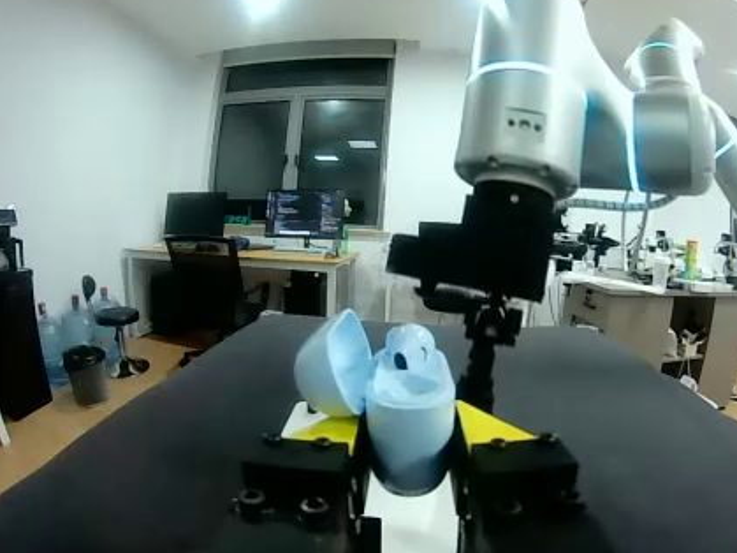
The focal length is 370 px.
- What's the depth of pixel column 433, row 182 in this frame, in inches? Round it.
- Approximately 106 inches
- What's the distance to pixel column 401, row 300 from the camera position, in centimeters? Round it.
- Approximately 255 centimeters
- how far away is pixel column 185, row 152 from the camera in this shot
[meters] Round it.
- Approximately 2.77 meters
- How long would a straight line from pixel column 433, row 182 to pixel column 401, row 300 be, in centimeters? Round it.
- Approximately 92 centimeters
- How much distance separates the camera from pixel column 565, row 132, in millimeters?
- Approximately 209 millimeters
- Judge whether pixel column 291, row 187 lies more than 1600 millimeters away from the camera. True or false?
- True
